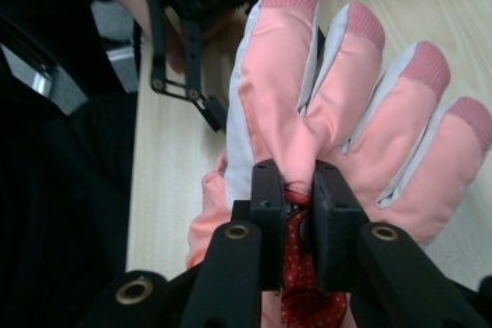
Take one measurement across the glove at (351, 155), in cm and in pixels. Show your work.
True size ≈ 8.3 cm
Endpoints: (228, 123), (465, 185)
Size in the image = √((465 − 228)² + (185 − 123)²) = 245 px
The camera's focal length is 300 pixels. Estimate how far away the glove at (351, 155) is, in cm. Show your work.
Depth = focal length × true size ÷ size in the image = 300 × 8.3 ÷ 245 = 10.2 cm
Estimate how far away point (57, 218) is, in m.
0.283
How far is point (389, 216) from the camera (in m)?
0.101
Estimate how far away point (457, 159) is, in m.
0.097
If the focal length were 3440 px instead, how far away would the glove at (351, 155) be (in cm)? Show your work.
Depth = focal length × true size ÷ size in the image = 3440 × 8.3 ÷ 245 = 116.5 cm
